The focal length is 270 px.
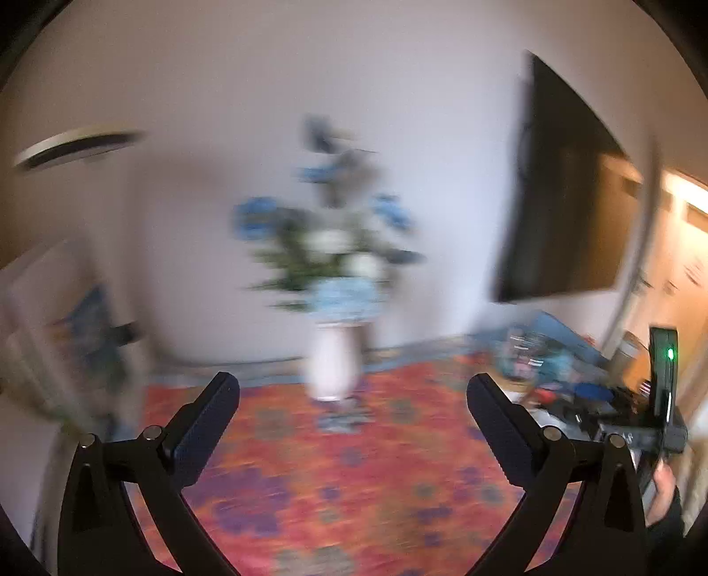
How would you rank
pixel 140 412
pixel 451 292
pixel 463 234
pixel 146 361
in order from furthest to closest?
pixel 451 292 > pixel 463 234 > pixel 146 361 > pixel 140 412

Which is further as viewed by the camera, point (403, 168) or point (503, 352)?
point (403, 168)

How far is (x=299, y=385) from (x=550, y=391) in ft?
1.616

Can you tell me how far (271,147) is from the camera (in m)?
0.352

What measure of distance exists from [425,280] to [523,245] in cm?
22.9

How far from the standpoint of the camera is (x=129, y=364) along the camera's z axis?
37.1cm

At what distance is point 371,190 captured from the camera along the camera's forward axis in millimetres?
430

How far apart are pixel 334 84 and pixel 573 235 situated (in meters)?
0.663

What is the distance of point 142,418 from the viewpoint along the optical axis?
310 millimetres

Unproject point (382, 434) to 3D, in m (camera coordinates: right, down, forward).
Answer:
(0.049, 0.216, 0.387)

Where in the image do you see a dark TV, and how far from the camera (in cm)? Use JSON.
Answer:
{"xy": [562, 221], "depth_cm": 48.9}

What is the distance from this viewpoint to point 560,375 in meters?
0.453

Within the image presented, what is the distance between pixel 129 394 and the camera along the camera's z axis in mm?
351

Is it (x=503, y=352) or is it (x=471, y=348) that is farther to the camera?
(x=471, y=348)

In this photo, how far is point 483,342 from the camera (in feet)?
2.060

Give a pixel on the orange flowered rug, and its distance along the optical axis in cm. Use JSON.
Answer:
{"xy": [345, 478], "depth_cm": 31.5}

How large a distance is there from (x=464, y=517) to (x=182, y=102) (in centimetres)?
71.7

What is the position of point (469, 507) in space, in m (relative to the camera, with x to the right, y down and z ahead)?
(0.166, 0.293, 0.268)

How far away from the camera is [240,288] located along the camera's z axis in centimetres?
44.1
